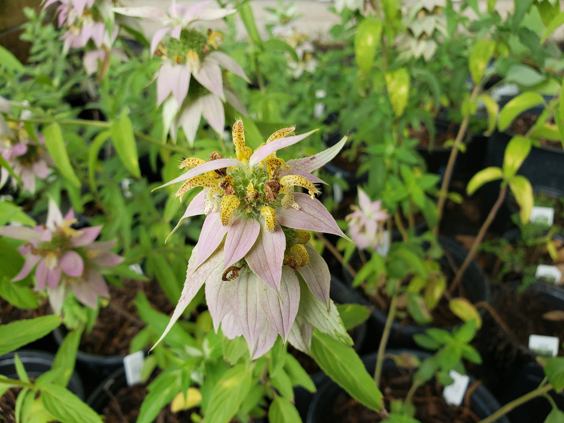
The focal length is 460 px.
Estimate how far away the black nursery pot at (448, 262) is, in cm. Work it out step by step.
Endpoints: (359, 301), (487, 277)
Physical span ≈ 13.5 cm
Span in the image = √((487 - 359)² + (301 - 277)²) = 130 px
Depth = focal length × physical span / span in the image = 460 × 13.5 / 130 = 47.8 cm
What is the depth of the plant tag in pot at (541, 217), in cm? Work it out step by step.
Endpoints: (529, 216), (554, 216)
Physical span ≈ 2.5 cm
Span in the image = 554 - 529 = 25 px
Depth = focal length × physical span / span in the image = 460 × 2.5 / 25 = 46.0 cm
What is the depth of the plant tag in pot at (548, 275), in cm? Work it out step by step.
Endpoints: (536, 269), (562, 277)
Physical span ≈ 2.6 cm
Span in the image = √((562 - 536)² + (277 - 269)²) = 27 px
Depth = focal length × physical span / span in the image = 460 × 2.6 / 27 = 44.3 cm
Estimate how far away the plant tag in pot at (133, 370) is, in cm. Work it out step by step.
Endpoints: (132, 352), (138, 383)
Physical span ≈ 2.6 cm
Span in the image = √((138 - 132)² + (383 - 352)²) = 32 px
Depth = focal length × physical span / span in the image = 460 × 2.6 / 32 = 37.4 cm
